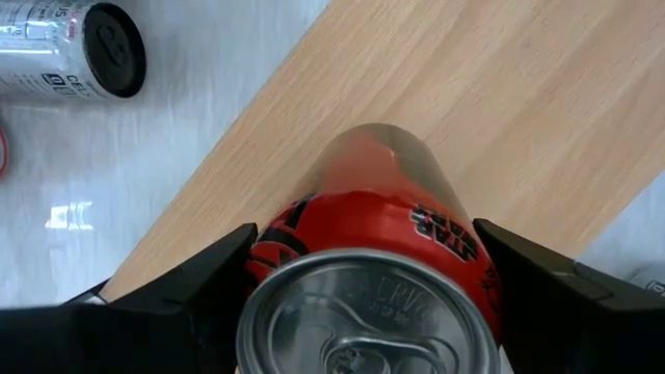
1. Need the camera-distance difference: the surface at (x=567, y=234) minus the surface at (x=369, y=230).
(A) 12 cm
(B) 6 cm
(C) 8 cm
(A)
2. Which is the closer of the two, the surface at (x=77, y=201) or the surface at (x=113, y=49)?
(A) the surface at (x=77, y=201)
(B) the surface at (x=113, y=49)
(B)
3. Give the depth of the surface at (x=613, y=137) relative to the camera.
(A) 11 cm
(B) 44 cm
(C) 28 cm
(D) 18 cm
(D)
